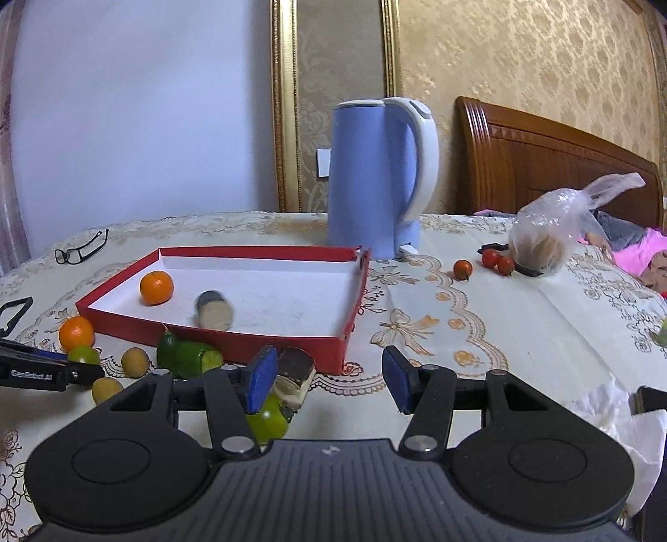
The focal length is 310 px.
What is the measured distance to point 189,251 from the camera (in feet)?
1.41

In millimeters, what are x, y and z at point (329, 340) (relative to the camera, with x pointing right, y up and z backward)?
(0, -45, -222)

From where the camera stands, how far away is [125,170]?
0.93m

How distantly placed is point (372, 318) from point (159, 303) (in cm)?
24.9

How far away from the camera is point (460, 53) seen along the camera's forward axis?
33.88 inches

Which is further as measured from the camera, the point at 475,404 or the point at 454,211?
the point at 454,211

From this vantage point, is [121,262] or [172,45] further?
[172,45]

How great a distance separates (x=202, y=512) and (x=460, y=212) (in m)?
1.17

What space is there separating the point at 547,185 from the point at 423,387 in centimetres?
130.1

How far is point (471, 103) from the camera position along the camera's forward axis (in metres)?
0.90

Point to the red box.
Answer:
(352,309)

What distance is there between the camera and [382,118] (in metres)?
0.38

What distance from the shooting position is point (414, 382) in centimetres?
9.2

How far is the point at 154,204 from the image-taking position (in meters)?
1.00

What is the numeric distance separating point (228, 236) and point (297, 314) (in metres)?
0.33

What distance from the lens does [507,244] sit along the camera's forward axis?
47.8 centimetres

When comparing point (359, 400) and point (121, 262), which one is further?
point (121, 262)

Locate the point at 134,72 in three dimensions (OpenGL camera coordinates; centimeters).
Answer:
(-71.6, 75.0, -78.8)
